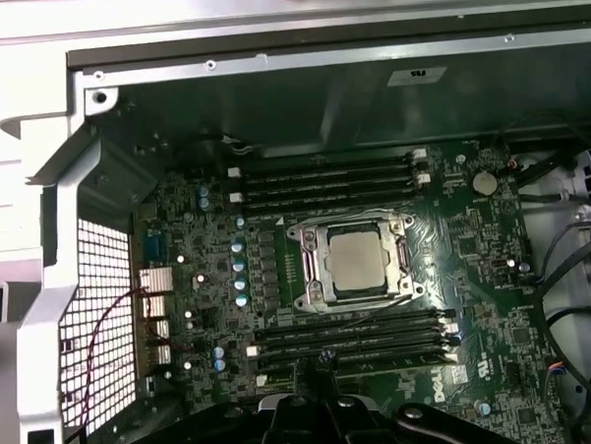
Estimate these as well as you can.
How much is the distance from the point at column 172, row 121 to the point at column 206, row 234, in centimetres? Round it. 11 cm
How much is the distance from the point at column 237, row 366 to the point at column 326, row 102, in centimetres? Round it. 20 cm
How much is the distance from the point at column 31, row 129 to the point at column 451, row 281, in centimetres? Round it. 29 cm
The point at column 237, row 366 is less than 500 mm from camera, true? yes
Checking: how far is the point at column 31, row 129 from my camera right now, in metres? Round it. 0.17 m
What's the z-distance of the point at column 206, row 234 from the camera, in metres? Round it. 0.31 m
